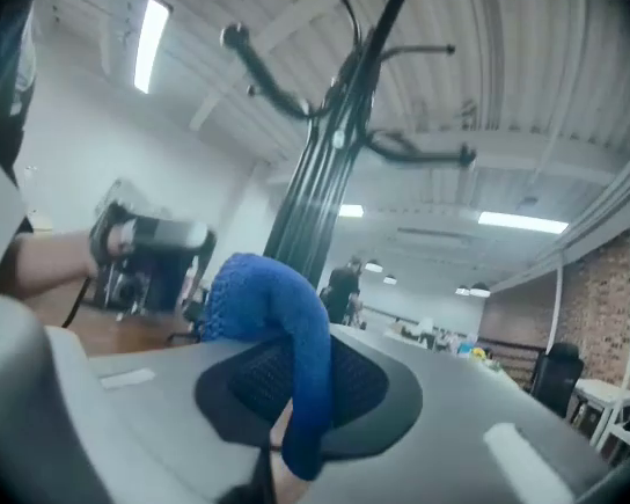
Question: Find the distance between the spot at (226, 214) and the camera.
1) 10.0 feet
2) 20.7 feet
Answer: 1)

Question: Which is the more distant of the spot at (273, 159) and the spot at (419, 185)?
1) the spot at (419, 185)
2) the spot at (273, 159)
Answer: 2)

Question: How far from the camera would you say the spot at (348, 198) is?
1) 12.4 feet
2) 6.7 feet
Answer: 1)

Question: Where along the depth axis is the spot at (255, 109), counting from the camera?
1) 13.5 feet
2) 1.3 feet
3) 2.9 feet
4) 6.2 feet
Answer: 4)

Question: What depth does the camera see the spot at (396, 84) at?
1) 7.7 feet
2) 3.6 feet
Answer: 2)

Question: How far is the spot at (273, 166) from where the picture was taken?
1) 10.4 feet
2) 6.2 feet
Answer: 1)

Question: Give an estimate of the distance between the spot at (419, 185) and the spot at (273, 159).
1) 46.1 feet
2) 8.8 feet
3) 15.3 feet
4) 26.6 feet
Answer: 2)

